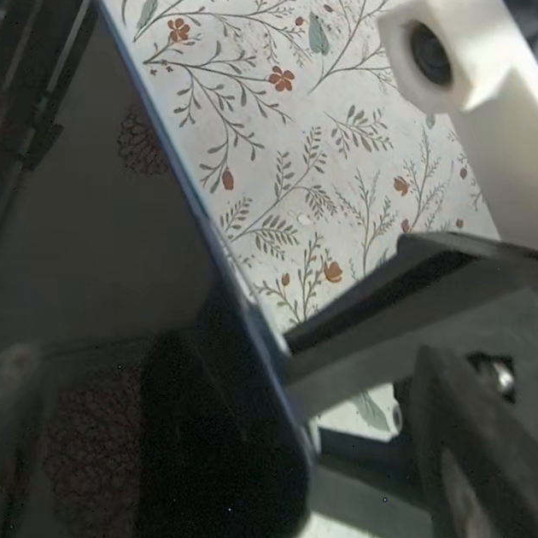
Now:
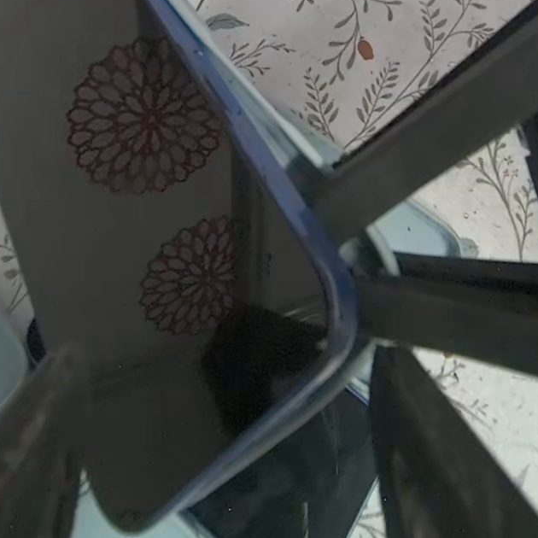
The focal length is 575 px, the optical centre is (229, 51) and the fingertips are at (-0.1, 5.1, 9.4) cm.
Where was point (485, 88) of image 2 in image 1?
[429, 328]
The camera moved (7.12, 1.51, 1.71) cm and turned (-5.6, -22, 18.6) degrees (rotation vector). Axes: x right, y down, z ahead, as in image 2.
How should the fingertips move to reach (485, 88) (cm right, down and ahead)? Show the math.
In image 1: (429, 328)
Lens distortion: small
Corrected for the turn = (429, 328) rotated by (5.6, 22, -18.6) degrees = (811, 193)
Disparity in x = 811 − 485 = 326 px
Pixels from centre = 811 − 229 = 582 px
Depth = (focal length × move right − pixels from centre × move ahead) ÷ disparity = (575 × 7.12 − 582 × 1.71) ÷ 326 = (4094 − 995.22) ÷ 326 = 3098.78 ÷ 326 = 9.5 cm
Right of the camera = (x − centre x) × depth ÷ focal length = (485 − 229) × 9.5 ÷ 575 = 4.2 cm
Down from the camera = (y − centre y) × depth ÷ focal length = (88 − 51) × 9.5 ÷ 575 = 0.6 cm
From the fingertips = (right, down, depth) − fingertips = (4.2, 0.6, 9.5) − (-0.1, 5.1, 9.4) = (4.3, -4.5, 0.1) cm
Between the fingers? no
